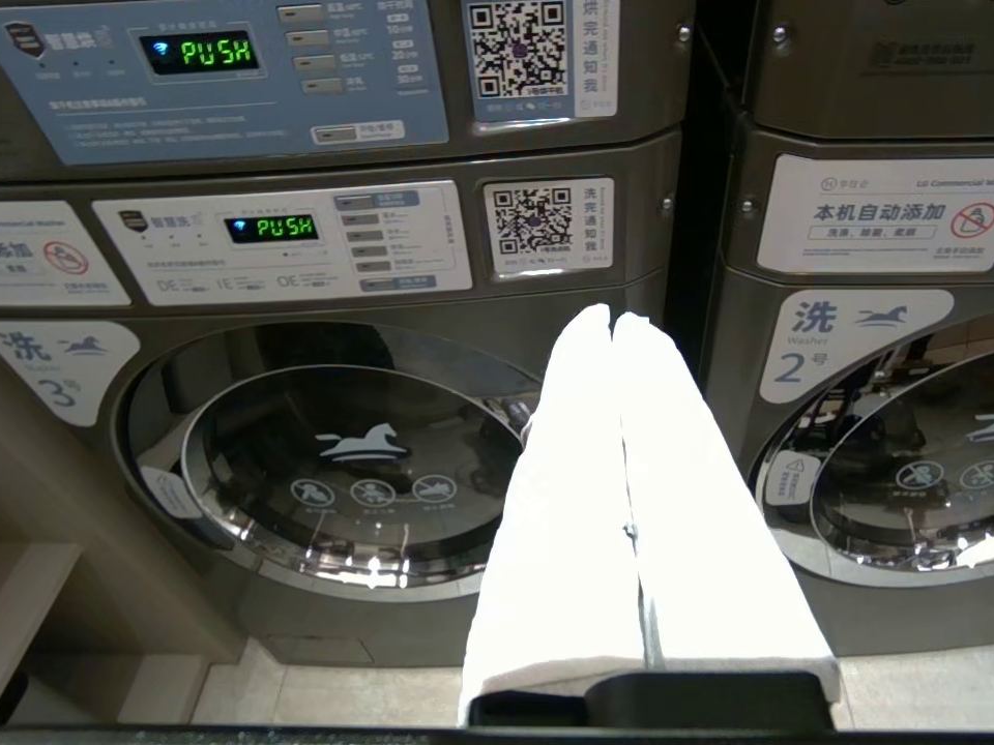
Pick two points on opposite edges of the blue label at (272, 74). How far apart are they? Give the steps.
Real size ≈ 27.7 cm
Endpoints: (16, 87), (436, 67)
Apparent size = √((436 - 16)² + (87 - 67)²) = 420 px
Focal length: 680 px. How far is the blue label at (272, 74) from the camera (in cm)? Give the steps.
Distance from the camera = focal length · real size / apparent size = 680 · 27.7 / 420 = 44.8 cm
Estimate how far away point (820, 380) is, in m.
0.665
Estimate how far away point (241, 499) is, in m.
0.840
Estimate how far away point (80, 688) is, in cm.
117.4
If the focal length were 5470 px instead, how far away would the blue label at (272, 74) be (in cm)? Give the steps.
Distance from the camera = focal length · real size / apparent size = 5470 · 27.7 / 420 = 360.8 cm
